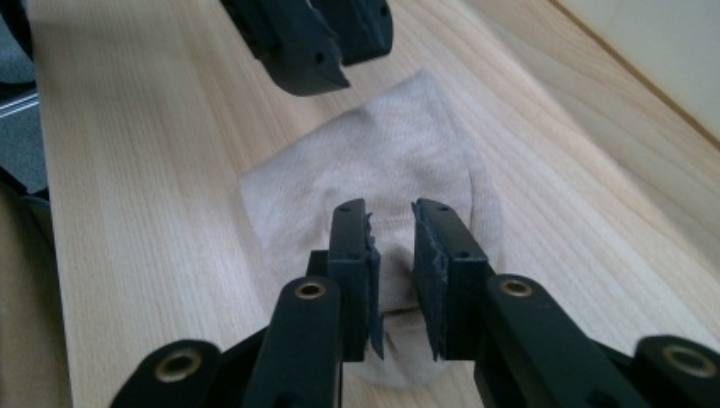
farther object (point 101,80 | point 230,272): Point 101,80.
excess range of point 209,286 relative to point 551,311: 4 in.
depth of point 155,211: 6 in.
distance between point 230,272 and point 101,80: 6 in.
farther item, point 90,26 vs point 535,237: Point 90,26.
